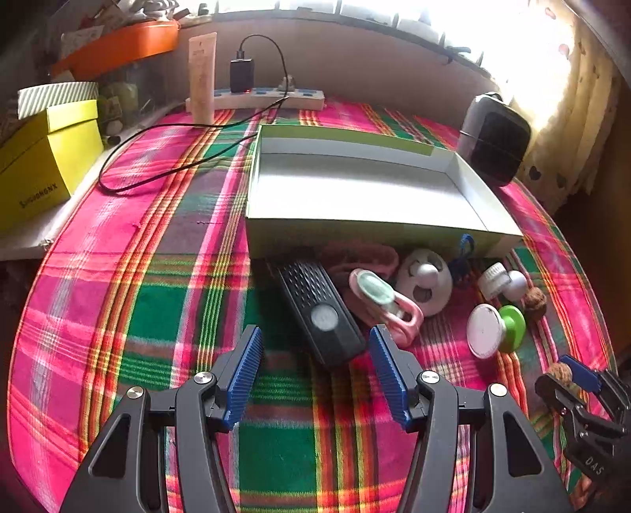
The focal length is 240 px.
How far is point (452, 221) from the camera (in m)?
0.21
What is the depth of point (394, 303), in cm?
12.8
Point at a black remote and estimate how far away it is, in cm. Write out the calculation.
Location: (322, 312)
Endpoints: (297, 320), (339, 296)
Size in the image = sqrt((339 - 297)^2 + (320 - 296)^2) = 48 px
True size: about 2.4 cm
Depth = focal length * true size / size in the image = 240 * 2.4 / 48 = 12.0 cm
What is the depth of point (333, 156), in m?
0.24
